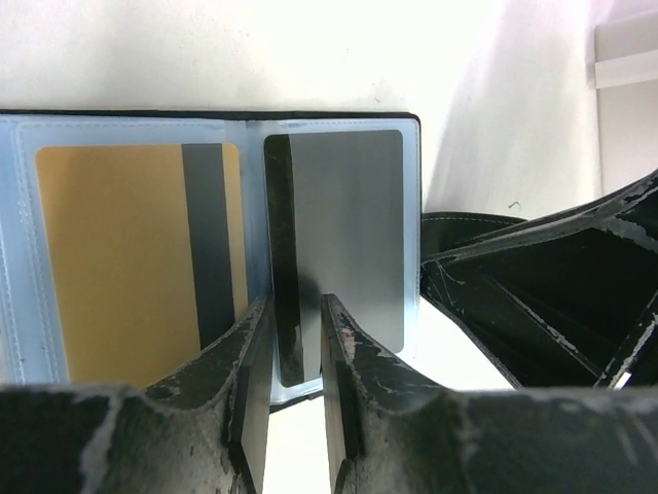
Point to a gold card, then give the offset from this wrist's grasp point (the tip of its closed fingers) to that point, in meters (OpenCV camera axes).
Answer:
[132, 262], offset (-0.042, -0.015, -0.033)

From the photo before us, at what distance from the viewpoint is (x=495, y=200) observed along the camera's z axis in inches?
8.71

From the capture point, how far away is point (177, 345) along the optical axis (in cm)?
12.7

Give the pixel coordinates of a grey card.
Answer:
(346, 237)

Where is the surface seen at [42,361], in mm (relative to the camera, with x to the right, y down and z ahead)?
(-74, 30, 110)

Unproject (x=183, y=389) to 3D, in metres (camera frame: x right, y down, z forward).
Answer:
(-0.024, 0.024, 0.072)

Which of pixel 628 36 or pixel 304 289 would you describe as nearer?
pixel 304 289

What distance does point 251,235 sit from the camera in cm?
13.7

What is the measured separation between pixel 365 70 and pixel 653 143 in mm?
184

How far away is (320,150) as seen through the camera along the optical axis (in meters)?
0.14

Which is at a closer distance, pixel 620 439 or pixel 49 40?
pixel 620 439

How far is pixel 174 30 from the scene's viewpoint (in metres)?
0.12

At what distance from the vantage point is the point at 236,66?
137 millimetres

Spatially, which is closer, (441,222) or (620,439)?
(620,439)

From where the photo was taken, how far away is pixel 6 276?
0.342ft

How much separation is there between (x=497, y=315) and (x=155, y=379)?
11.2cm

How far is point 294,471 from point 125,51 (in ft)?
0.51

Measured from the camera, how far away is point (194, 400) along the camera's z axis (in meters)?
0.07

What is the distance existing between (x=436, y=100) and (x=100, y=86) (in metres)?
0.13
